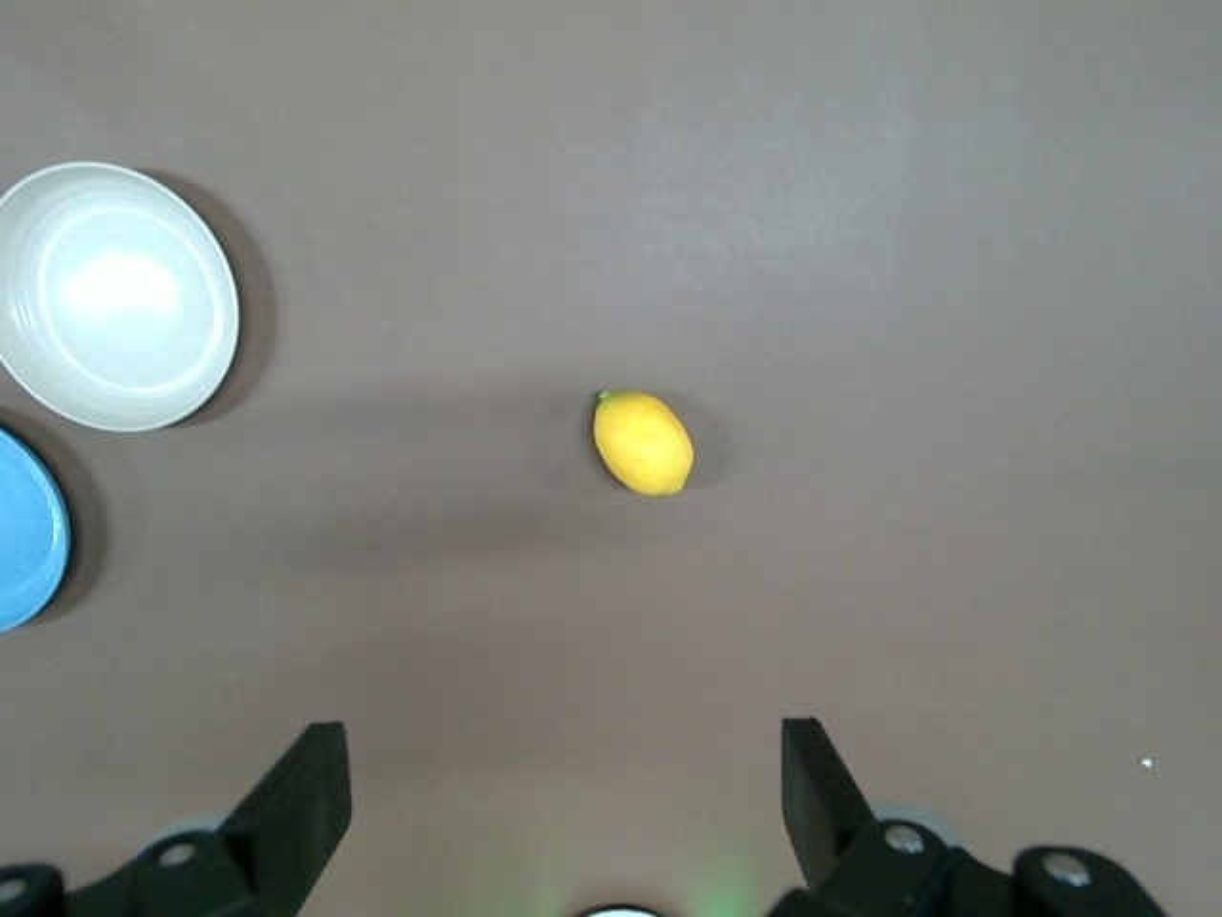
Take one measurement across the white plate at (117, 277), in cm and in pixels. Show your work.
Physical span ≈ 20.0 cm
Edges: (119, 167), (119, 430)
Apparent span = 430 - 167 = 263 px
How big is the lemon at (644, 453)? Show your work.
Physical span ≈ 7.4 cm
Edges: (644, 392), (644, 493)
Apparent span = 493 - 392 = 101 px
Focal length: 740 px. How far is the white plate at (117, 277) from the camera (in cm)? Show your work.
Depth = focal length · physical span / apparent span = 740 · 20.0 / 263 = 56.3 cm
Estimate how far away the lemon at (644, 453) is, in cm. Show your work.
Depth = focal length · physical span / apparent span = 740 · 7.4 / 101 = 54.2 cm
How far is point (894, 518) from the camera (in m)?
0.599
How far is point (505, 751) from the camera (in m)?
0.658
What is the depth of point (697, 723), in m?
0.646
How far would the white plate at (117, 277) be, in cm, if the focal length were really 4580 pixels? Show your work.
Depth = focal length · physical span / apparent span = 4580 · 20.0 / 263 = 348.3 cm
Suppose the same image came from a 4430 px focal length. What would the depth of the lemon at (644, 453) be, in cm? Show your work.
Depth = focal length · physical span / apparent span = 4430 · 7.4 / 101 = 324.6 cm
